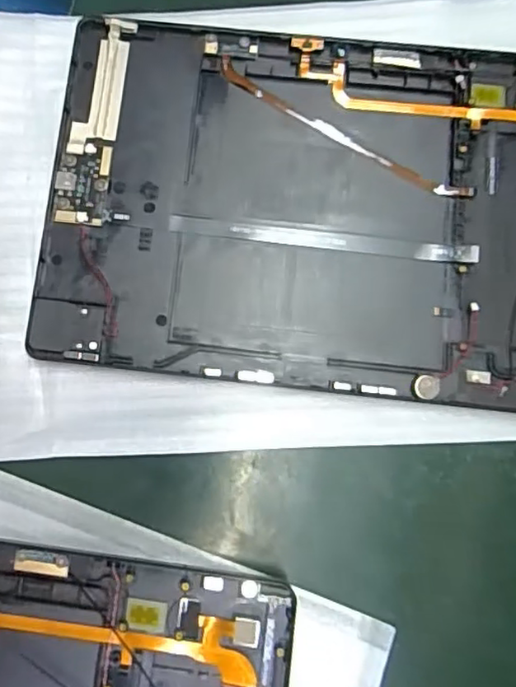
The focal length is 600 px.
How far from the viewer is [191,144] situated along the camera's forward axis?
0.259 metres

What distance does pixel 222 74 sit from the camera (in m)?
0.265

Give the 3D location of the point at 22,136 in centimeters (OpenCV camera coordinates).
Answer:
(-10.5, -9.2, 25.4)

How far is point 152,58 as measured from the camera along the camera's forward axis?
0.866ft

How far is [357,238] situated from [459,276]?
0.145 feet

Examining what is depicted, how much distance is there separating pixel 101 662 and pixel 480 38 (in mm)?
300

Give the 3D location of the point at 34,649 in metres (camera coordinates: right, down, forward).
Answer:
(-0.082, 0.111, 0.217)

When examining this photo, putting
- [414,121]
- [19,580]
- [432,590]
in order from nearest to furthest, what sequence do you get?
[19,580]
[432,590]
[414,121]

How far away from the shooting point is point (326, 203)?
0.261 m

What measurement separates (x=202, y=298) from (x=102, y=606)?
124 millimetres

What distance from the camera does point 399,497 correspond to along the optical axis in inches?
9.82

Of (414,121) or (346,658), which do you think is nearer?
(346,658)

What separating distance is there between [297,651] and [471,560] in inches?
3.00

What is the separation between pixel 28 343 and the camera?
0.235m

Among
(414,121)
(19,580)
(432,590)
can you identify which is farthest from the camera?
(414,121)

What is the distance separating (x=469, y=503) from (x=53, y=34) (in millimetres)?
269

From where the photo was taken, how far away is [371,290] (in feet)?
0.844

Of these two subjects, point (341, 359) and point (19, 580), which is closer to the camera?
point (19, 580)

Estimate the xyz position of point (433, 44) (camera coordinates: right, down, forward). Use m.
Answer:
(0.077, -0.135, 0.274)

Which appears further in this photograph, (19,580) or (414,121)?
(414,121)

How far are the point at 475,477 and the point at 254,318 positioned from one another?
0.352 ft

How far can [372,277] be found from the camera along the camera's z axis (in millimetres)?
258

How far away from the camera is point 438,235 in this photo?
26.3cm
